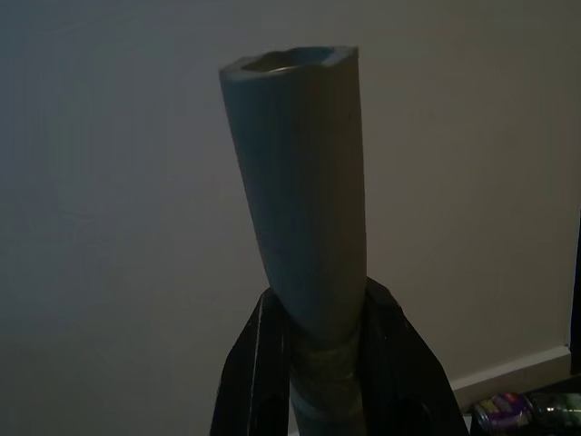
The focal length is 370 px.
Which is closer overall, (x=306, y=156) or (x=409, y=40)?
(x=306, y=156)

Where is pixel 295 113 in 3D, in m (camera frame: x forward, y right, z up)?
(0.058, 0.001, 0.016)

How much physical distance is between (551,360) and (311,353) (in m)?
0.87

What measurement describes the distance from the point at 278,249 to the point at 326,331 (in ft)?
0.08

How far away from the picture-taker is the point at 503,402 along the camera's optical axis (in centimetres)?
71.1

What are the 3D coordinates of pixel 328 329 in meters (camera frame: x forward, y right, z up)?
(0.081, 0.008, -0.025)

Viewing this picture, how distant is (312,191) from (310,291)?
0.02m

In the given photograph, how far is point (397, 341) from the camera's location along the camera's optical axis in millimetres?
71

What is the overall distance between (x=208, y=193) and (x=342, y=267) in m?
0.43

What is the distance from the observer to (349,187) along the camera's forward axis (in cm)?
6.8

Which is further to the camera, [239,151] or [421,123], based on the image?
[421,123]

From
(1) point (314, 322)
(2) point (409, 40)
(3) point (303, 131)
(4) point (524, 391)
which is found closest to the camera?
(3) point (303, 131)

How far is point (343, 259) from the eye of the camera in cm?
7.3

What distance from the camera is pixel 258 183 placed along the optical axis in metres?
0.06

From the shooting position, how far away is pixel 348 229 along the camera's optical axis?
0.07 meters

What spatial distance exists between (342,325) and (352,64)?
5.3 cm

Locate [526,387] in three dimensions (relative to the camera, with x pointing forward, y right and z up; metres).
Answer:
(0.745, 0.475, -0.350)

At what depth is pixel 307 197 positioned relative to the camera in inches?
2.51

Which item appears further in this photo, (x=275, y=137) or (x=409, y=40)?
(x=409, y=40)

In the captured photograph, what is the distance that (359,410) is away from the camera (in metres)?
0.09

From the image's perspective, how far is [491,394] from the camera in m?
0.74

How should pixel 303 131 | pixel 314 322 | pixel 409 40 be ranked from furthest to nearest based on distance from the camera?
pixel 409 40
pixel 314 322
pixel 303 131

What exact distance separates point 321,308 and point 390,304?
15 mm
